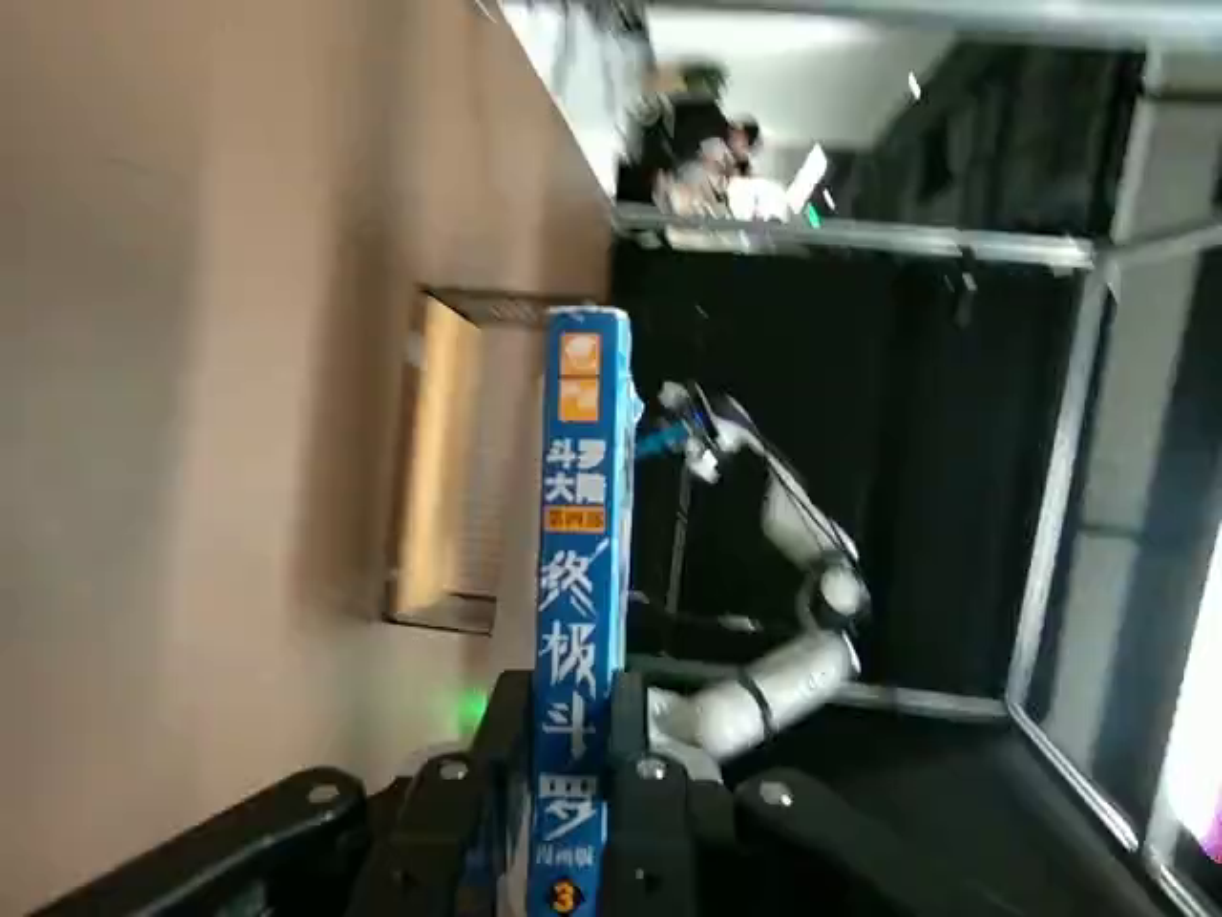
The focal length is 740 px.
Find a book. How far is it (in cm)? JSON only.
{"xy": [583, 612], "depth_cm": 13.5}
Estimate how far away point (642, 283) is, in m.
1.841
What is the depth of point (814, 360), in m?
1.825
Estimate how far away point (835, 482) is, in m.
1.862
